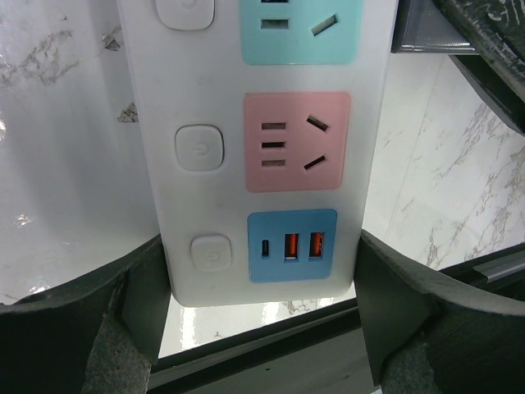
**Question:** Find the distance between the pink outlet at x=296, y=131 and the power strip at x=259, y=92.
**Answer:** About 0.7 inches

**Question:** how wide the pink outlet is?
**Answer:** About 1.3 inches

